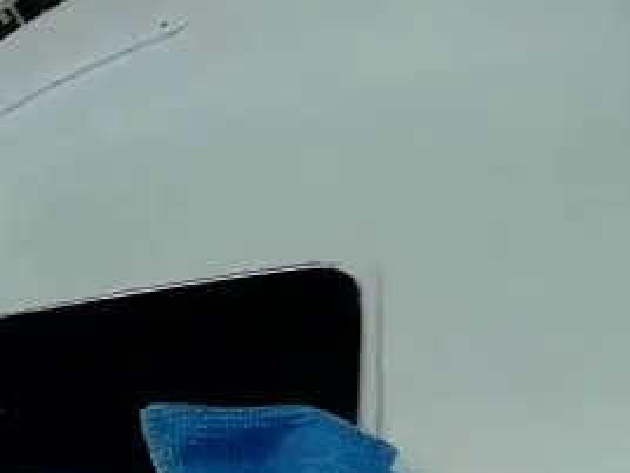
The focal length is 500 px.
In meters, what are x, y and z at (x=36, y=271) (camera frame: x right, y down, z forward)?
(-0.158, 0.015, 0.251)

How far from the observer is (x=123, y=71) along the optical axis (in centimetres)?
42.5

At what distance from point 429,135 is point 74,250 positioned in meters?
0.197

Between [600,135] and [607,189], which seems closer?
[607,189]

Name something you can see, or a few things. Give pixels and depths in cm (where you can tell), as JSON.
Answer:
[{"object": "mirror", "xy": [135, 403]}, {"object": "tabletop", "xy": [605, 241], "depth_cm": 16.9}]

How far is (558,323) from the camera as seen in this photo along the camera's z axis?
15.2 cm

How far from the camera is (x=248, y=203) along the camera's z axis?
233 millimetres

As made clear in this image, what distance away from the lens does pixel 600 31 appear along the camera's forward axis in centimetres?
27.8

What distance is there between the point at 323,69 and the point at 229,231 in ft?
0.470

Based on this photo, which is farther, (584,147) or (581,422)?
(584,147)

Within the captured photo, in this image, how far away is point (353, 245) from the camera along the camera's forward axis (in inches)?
7.77

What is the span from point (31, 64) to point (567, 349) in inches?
29.38

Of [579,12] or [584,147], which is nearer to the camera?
[584,147]

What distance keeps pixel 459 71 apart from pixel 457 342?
0.582 feet

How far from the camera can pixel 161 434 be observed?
0.115 m

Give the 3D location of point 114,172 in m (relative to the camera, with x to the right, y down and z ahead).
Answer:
(-0.125, -0.044, 0.294)

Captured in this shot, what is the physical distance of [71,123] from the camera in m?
0.380

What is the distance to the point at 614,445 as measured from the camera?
119 millimetres
